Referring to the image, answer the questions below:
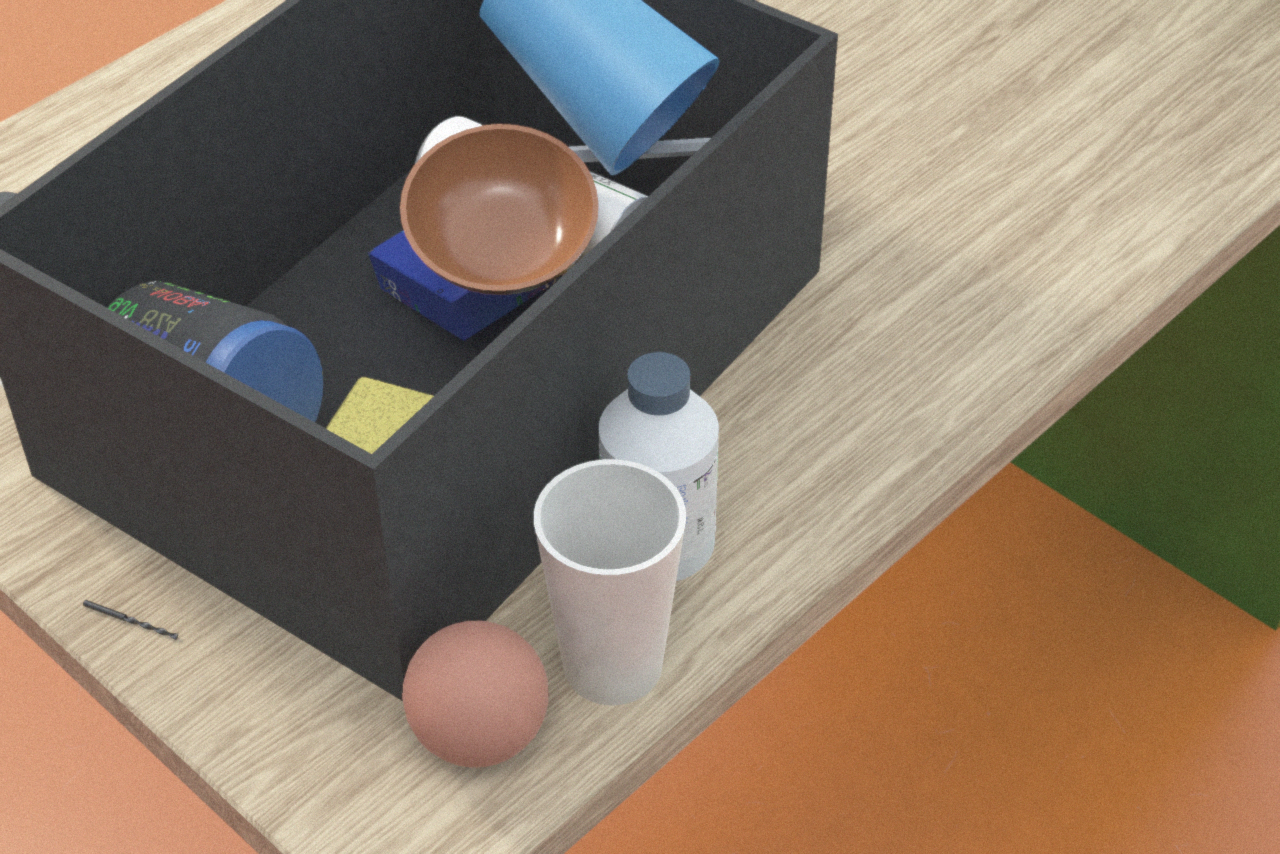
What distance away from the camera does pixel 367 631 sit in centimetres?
100.5

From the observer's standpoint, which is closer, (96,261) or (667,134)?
(96,261)

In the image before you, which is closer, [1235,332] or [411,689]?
[411,689]

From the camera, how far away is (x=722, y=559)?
3.579 ft

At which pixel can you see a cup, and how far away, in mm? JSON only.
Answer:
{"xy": [611, 603], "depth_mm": 957}

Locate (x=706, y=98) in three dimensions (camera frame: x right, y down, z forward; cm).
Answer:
(3.8, -18.6, 119.9)

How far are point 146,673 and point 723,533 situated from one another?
0.987 ft

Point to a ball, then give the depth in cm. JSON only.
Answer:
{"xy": [475, 693], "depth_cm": 95.7}

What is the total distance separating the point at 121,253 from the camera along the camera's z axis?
1105mm

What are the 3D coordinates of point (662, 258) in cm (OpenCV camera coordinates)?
(1.1, -8.4, 105.5)

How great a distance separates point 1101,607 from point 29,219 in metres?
1.13

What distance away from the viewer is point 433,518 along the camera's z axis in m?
0.97

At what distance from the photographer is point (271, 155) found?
117.7 centimetres

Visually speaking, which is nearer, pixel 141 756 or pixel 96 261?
pixel 96 261

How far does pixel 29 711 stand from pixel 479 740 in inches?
37.52

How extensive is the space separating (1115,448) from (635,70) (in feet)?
3.09

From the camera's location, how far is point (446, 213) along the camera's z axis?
1.10 metres

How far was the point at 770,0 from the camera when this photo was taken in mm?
1427

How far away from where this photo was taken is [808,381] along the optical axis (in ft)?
3.87
